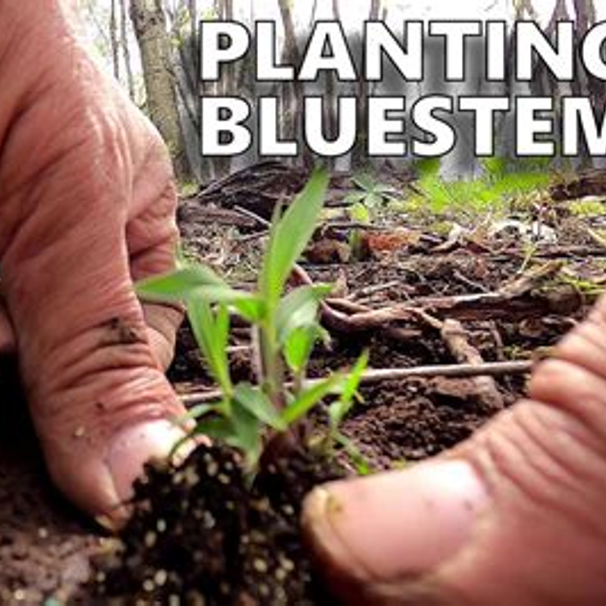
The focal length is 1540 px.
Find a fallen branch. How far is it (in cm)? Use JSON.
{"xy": [397, 374], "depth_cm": 35.4}
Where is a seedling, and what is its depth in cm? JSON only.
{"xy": [269, 342], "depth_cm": 26.5}
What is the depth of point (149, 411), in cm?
30.1
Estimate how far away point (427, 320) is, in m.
0.418
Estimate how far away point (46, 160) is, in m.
0.309
